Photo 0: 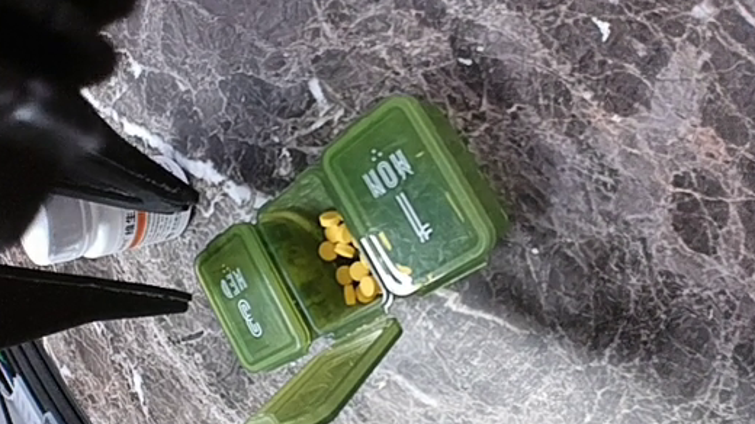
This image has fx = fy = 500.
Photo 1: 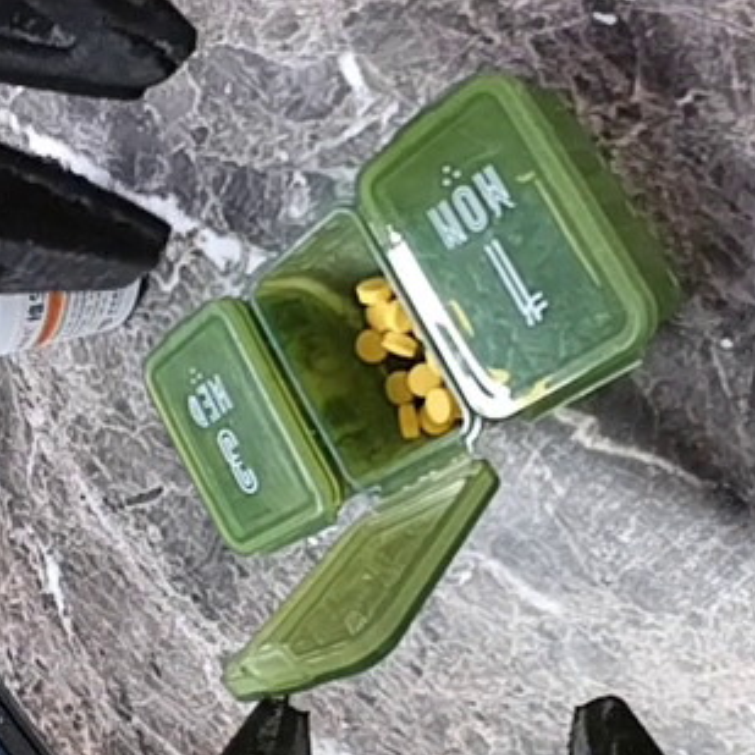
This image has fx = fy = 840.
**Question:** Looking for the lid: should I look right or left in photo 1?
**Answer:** left

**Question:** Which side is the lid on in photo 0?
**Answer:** left

